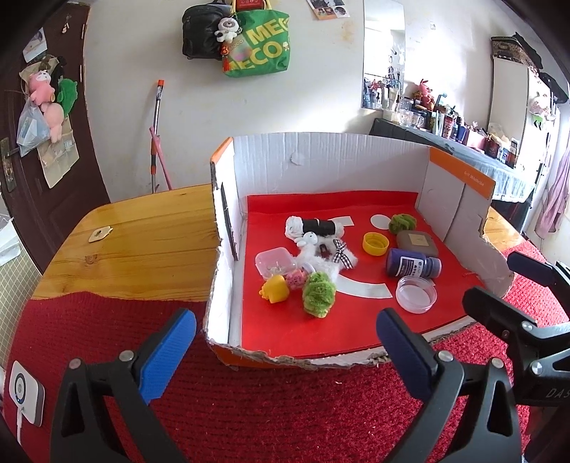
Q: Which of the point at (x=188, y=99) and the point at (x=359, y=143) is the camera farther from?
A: point at (x=188, y=99)
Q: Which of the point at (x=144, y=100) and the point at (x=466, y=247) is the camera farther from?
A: point at (x=144, y=100)
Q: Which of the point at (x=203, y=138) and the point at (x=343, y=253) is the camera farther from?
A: point at (x=203, y=138)
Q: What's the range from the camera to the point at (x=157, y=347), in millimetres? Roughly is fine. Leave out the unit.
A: 67
